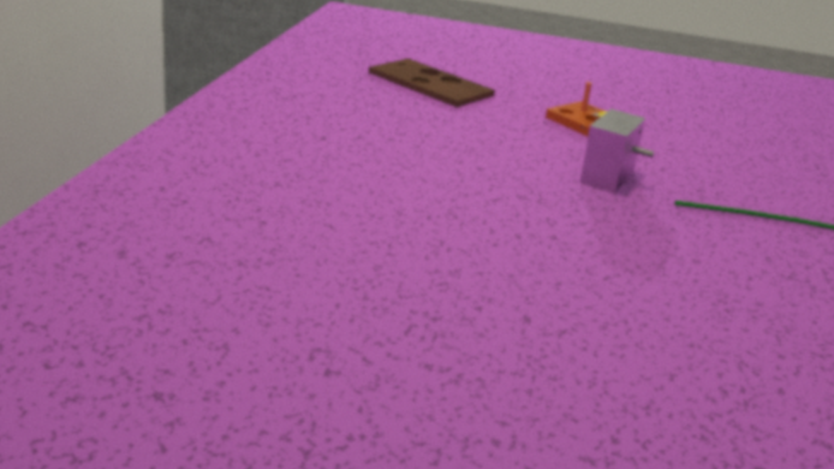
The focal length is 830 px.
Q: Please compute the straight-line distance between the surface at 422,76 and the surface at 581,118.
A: 202 millimeters
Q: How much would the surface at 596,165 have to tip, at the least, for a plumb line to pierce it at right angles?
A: 90°
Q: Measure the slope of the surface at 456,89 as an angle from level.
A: 4°
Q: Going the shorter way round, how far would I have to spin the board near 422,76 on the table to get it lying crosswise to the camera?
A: 42°
